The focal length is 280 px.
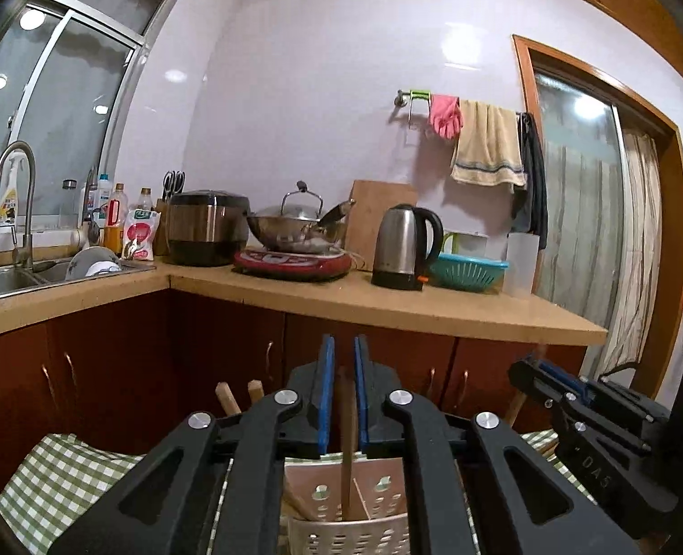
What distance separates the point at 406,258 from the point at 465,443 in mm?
678

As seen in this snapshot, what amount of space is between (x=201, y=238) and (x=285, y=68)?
969mm

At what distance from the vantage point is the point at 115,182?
2.786 ft

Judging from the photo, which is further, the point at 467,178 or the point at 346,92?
the point at 346,92

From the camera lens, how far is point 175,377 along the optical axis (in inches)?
26.81

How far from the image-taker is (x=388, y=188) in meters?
1.032

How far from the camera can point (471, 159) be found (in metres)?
0.907

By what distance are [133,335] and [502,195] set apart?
4.335 ft

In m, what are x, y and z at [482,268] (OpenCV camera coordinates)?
(0.416, -0.025, 0.745)

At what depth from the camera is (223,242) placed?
31.62 inches

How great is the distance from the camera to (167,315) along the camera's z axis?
65.1 cm

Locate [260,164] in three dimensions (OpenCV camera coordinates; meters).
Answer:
(-0.368, -0.509, 1.147)

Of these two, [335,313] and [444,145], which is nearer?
[335,313]

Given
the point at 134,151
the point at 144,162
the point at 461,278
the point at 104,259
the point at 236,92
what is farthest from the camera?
the point at 236,92

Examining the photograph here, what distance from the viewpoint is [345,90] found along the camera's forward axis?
3.379ft

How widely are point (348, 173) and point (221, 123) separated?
2.427ft

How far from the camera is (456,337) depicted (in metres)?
0.525

